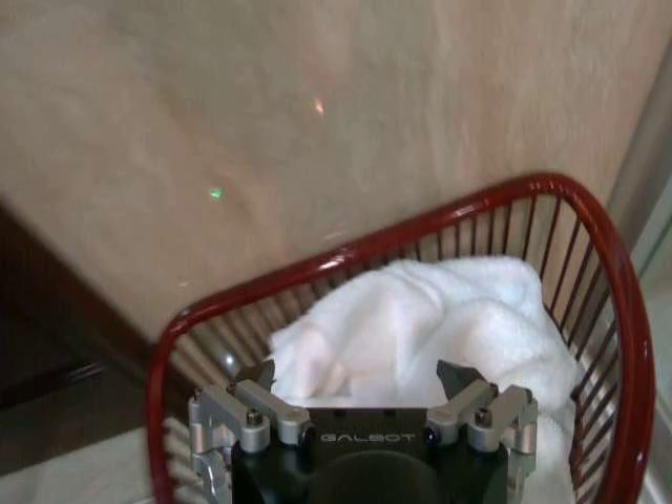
the spot at pixel x=191, y=318 depth from viewpoint (mm):
366
estimated depth of the spot at pixel x=537, y=132 (mm):
310
distance from camera to the spot at pixel x=143, y=89 (mm):
251
the spot at pixel x=537, y=132 / the spot at pixel x=191, y=318 distance (mm):
369
the spot at pixel x=143, y=89 / the spot at pixel x=253, y=273 distance (mm):
175
camera range to the spot at pixel x=256, y=254 (mm):
365
